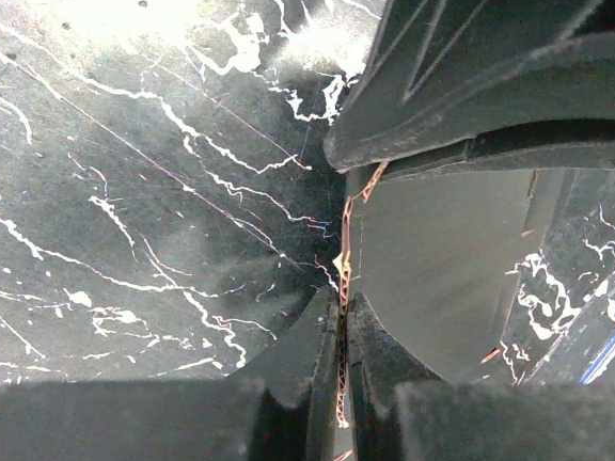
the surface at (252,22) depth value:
8.0 inches
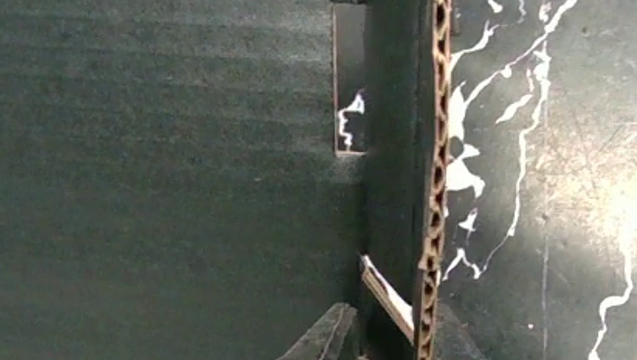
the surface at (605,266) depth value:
7.4 inches
